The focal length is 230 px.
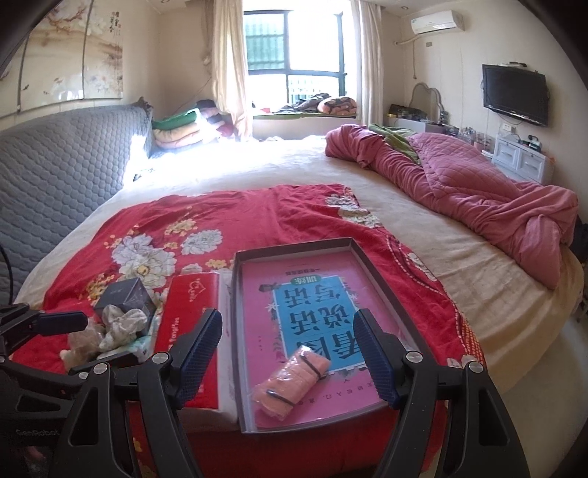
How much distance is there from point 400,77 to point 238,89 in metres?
2.32

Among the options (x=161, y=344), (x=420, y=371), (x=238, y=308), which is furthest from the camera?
(x=238, y=308)

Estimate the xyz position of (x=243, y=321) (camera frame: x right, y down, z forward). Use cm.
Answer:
(-6.6, 10.0, 31.3)

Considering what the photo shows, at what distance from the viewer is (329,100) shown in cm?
256.2

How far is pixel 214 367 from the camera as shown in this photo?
0.577 feet

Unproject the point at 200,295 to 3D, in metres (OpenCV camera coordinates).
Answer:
(-0.104, 0.050, 0.246)

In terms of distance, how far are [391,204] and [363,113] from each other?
2635 mm

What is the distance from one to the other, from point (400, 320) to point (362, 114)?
10.203ft

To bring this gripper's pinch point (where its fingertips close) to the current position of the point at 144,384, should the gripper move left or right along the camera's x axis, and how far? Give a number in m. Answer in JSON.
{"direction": "left", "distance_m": 0.051}

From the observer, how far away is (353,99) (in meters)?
2.54

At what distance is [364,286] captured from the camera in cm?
35.9

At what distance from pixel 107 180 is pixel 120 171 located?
149 mm

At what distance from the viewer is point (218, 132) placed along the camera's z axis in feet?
6.15

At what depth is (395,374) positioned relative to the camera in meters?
0.07

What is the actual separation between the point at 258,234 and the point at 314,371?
0.35 m

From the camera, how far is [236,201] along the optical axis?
67.2 cm

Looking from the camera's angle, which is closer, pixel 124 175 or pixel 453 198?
pixel 453 198

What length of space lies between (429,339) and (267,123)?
3012mm

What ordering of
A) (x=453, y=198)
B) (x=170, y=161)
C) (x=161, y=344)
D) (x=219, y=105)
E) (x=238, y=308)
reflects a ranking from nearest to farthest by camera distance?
(x=161, y=344), (x=238, y=308), (x=453, y=198), (x=170, y=161), (x=219, y=105)

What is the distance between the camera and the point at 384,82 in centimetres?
235.1

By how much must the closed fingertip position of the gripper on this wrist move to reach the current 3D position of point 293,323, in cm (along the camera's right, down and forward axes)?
(0.4, 6.4, 17.7)

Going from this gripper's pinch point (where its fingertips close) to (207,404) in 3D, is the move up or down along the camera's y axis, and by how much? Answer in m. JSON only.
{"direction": "down", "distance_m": 0.086}

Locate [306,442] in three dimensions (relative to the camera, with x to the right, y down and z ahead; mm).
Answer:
(17, 198, 175)

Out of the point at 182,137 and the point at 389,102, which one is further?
the point at 389,102

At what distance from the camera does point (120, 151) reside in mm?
1045

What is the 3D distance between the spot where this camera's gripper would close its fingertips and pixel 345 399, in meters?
0.16

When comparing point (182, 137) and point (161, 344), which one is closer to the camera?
point (161, 344)
